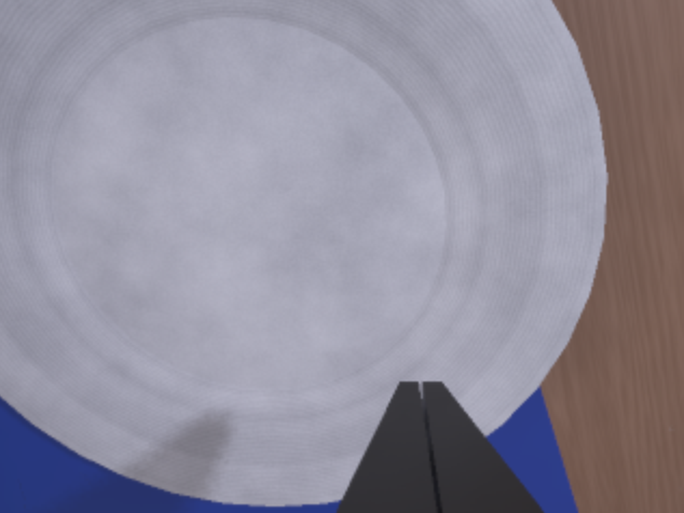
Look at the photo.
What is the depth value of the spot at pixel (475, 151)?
224 mm
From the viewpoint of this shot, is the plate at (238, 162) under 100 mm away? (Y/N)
N
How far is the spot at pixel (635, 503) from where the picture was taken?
296 mm
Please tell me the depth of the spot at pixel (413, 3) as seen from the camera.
203 mm
